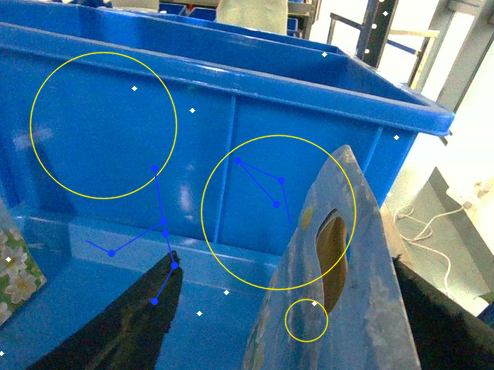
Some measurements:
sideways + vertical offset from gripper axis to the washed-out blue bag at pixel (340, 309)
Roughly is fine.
16mm to the right / 2mm down

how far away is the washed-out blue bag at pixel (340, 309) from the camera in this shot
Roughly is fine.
87mm

